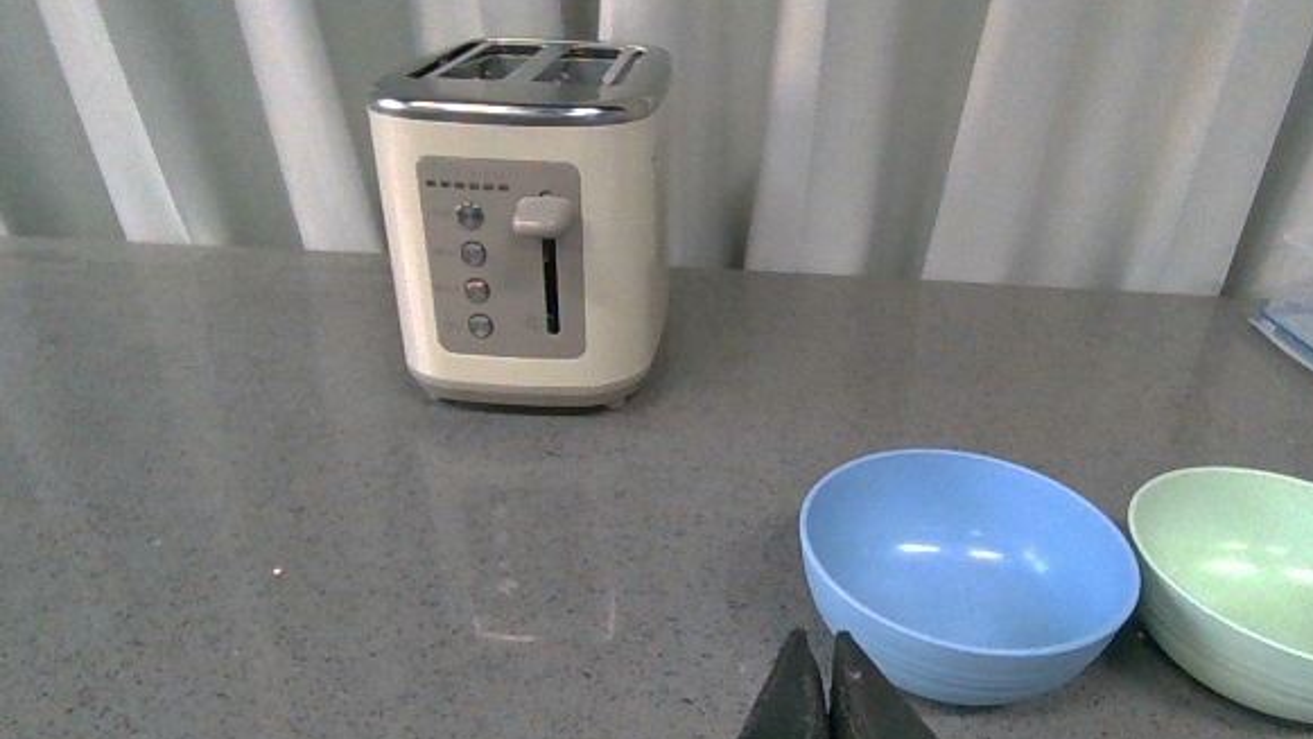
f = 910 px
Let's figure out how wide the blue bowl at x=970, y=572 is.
Approximately 12.6 centimetres

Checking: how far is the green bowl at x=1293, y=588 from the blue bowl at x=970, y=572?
Approximately 14.7 centimetres

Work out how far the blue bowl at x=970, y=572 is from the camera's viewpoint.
Approximately 40.5 centimetres

